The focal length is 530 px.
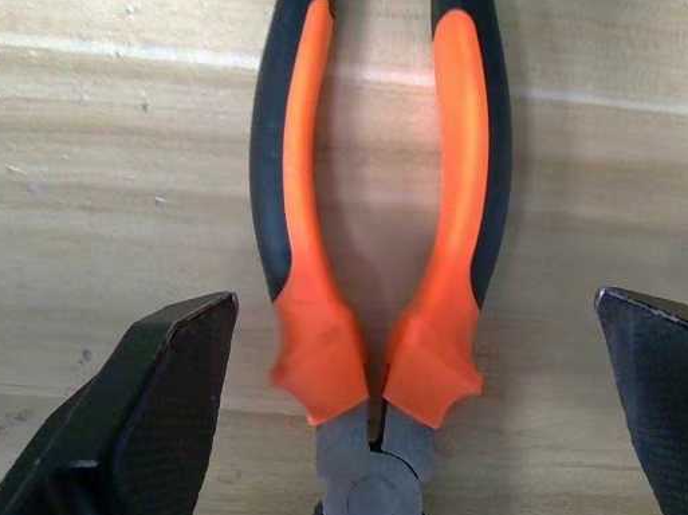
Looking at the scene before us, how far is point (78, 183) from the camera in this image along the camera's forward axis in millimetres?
122

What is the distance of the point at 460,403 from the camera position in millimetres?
125

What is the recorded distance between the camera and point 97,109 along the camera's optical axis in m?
0.123

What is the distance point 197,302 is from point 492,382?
7.4 cm

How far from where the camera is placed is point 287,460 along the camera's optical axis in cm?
12.3

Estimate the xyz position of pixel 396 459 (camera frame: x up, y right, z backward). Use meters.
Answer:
(-0.040, 0.010, -0.104)

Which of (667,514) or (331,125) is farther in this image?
(331,125)

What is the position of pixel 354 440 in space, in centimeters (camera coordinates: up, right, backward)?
(-3.6, 0.2, -10.5)

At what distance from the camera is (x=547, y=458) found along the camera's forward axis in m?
0.127

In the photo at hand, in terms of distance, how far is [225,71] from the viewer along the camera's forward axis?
12.6 cm

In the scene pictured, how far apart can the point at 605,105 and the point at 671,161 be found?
22 mm

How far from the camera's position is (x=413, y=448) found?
10.5cm

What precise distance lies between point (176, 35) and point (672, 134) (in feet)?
0.403

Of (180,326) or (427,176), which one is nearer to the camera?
(180,326)

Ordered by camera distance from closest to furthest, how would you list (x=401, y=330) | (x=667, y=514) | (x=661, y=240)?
(x=667, y=514)
(x=401, y=330)
(x=661, y=240)

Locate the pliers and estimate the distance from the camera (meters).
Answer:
(322, 345), 0.105 meters

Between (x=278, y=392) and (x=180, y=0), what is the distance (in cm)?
9.3

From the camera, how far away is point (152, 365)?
68 millimetres
